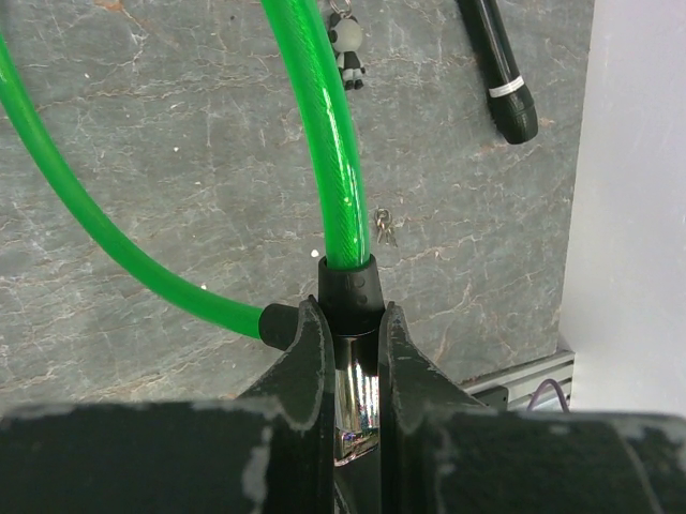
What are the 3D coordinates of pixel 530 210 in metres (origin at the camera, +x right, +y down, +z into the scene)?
(0.246, -0.061, 0.599)

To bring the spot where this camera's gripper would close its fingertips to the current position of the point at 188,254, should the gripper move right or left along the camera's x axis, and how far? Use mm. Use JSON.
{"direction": "left", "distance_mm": 112}

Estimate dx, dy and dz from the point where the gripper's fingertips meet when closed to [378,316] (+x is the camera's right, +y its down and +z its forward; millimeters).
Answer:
(5, -2, -14)

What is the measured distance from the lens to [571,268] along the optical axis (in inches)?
28.23

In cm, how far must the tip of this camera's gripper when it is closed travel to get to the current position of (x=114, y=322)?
21.4

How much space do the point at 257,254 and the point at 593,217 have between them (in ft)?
1.84

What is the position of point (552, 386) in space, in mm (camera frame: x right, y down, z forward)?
(314, 194, 677)

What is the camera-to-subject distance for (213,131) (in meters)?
0.33

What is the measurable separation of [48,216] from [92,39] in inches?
4.17

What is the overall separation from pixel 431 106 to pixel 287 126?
171mm

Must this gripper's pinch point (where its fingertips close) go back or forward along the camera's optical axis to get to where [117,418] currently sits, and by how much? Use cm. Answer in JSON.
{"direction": "back", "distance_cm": 11.5}

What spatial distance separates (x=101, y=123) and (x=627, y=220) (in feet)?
2.21

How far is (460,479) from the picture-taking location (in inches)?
1.17

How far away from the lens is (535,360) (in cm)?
65.6

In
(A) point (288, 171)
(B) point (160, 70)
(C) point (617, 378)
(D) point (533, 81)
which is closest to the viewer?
(B) point (160, 70)

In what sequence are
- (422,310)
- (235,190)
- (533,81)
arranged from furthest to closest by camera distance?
1. (533,81)
2. (422,310)
3. (235,190)

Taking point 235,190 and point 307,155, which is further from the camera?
point 307,155

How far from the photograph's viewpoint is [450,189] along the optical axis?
19.36 inches

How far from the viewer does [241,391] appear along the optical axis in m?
0.36

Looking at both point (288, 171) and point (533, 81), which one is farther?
point (533, 81)

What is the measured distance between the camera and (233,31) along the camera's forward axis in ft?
1.07

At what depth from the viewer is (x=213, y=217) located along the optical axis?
0.33m

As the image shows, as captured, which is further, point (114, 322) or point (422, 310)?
point (422, 310)

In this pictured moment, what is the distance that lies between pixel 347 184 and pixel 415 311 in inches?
14.36

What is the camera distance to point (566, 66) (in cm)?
61.9

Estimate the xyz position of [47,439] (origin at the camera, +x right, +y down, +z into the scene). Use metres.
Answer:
(-0.020, 0.013, 0.033)

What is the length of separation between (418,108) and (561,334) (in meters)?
0.47
